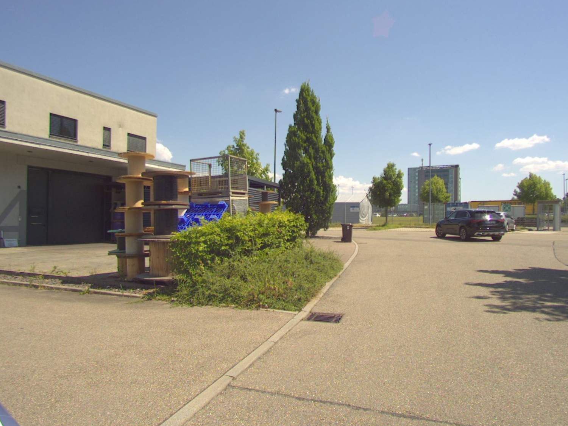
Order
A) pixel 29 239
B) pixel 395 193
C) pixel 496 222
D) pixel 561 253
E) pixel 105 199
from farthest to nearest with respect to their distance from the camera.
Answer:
1. pixel 395 193
2. pixel 105 199
3. pixel 29 239
4. pixel 496 222
5. pixel 561 253

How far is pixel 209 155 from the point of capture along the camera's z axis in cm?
933

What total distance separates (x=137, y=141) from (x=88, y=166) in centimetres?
434

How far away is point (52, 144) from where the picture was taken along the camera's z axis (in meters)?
18.2

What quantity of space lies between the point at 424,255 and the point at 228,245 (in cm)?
771

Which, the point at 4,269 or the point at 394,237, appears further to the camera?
the point at 394,237

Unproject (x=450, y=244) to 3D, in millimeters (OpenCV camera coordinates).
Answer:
(7081, 1307, 16062)

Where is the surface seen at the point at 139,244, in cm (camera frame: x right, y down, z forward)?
(-324, 69, 852)

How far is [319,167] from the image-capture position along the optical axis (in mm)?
22179

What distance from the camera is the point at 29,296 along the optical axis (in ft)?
24.0

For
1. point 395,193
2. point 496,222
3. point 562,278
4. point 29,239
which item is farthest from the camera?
point 395,193

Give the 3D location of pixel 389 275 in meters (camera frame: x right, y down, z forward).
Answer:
(2.37, 1.38, 8.51)

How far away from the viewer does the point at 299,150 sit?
73.0 ft

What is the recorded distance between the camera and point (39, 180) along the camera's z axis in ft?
68.8

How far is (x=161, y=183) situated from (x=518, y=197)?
83.5 meters

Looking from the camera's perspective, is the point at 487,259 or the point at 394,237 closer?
the point at 487,259

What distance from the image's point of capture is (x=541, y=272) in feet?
28.2

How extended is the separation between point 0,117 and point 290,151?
49.7 ft

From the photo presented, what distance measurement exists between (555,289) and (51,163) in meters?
23.3

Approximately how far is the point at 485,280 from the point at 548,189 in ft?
263

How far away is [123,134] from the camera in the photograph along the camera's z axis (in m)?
25.4

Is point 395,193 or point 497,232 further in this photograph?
point 395,193

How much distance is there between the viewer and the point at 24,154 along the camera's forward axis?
19.8 meters
